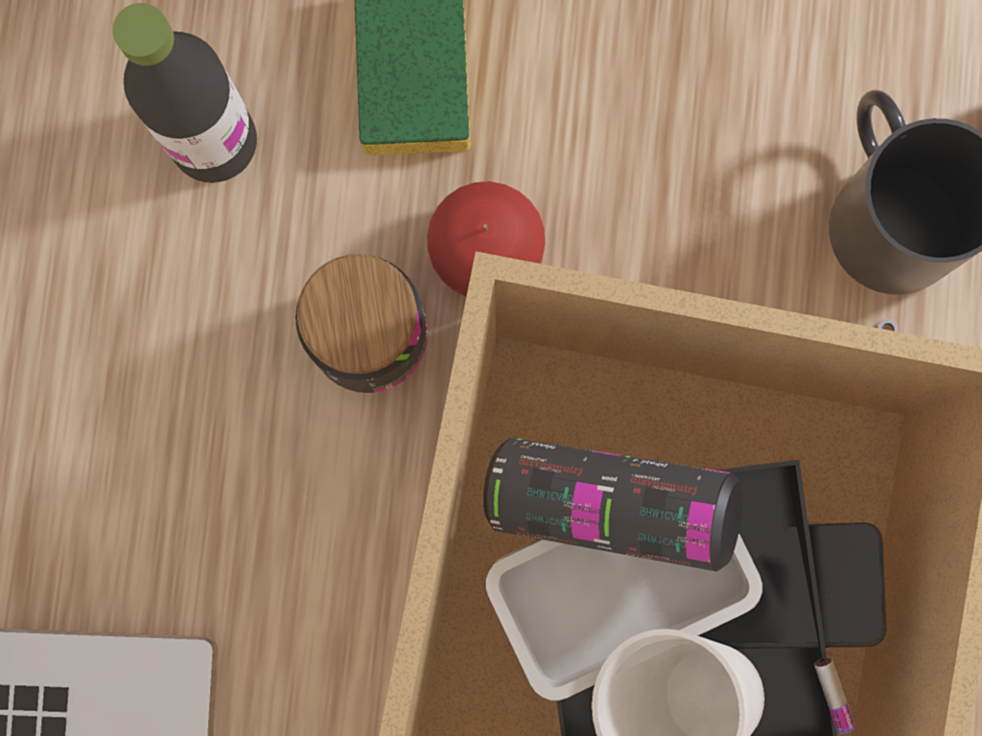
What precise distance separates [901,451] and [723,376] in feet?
0.41

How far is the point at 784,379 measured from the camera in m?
1.06

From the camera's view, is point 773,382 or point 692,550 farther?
point 773,382

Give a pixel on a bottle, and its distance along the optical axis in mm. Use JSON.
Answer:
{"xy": [184, 96], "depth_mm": 976}

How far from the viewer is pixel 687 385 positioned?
1.11 m

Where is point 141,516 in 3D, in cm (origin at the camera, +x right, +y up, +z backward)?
(-23.0, -9.8, -110.9)

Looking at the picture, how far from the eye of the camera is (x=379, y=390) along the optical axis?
1105mm

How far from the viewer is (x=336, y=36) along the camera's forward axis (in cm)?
114.8

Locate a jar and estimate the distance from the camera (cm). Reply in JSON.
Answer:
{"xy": [362, 323], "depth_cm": 102.3}

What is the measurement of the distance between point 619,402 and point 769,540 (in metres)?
0.17

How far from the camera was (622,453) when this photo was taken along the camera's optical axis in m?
1.11

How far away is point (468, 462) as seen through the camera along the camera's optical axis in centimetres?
105.3

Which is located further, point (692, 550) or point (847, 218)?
point (847, 218)

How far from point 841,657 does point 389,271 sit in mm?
385

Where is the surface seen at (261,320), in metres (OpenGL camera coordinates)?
(-0.153, 0.032, -1.124)

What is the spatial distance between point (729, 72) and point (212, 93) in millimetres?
361

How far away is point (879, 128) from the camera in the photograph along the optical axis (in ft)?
3.73

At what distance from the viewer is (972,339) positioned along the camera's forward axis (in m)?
1.12

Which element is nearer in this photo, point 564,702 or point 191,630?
point 564,702
